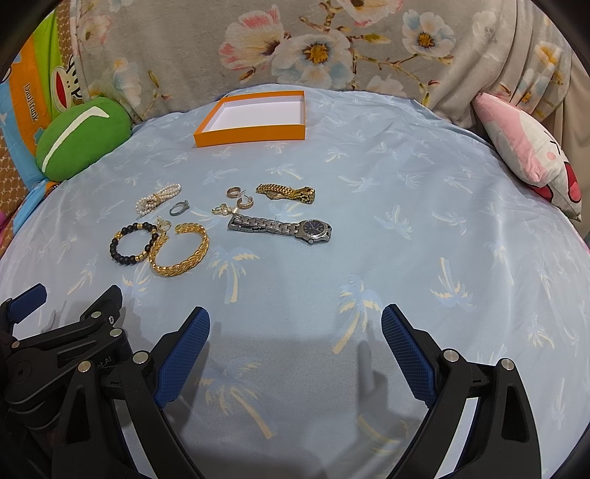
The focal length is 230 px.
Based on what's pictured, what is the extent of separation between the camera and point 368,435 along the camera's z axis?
3.47 inches

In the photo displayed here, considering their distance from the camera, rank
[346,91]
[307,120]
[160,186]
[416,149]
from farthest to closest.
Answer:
[346,91] > [307,120] > [416,149] > [160,186]

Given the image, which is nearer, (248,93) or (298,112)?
(298,112)

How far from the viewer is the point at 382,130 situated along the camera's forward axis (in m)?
0.39

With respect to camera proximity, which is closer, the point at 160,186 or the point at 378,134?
the point at 160,186

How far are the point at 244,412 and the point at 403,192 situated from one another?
0.877 feet

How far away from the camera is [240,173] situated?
11.13 inches

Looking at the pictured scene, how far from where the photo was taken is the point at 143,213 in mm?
224

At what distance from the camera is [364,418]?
0.10 meters

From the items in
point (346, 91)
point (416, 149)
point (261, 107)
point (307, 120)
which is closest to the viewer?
point (416, 149)

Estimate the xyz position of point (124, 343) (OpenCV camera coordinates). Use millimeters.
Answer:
(-83, 46, 80)

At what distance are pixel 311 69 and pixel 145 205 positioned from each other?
0.54m

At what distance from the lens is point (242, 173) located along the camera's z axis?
0.933ft

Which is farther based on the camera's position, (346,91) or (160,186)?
(346,91)

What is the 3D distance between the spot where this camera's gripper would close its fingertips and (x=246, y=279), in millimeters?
54

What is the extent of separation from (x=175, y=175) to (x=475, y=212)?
42.2 cm

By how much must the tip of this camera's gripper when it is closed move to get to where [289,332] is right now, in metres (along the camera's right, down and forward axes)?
(-0.005, 0.016, 0.007)

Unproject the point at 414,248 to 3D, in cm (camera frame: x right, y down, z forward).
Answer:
(10.4, 0.1, 18.4)

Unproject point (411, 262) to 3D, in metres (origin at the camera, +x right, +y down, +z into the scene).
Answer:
(0.096, 0.012, 0.174)

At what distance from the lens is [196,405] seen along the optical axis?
99 mm

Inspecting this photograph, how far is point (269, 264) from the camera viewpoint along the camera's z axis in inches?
6.90

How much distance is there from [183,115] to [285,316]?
2.091ft

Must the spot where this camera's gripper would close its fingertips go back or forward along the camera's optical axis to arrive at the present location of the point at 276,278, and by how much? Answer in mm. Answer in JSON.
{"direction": "forward", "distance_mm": 37}

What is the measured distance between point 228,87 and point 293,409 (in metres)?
0.71

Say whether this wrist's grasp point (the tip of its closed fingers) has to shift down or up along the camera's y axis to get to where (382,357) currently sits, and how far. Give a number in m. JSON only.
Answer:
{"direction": "down", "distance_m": 0.030}

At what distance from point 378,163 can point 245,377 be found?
304mm

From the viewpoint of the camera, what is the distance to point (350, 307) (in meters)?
0.15
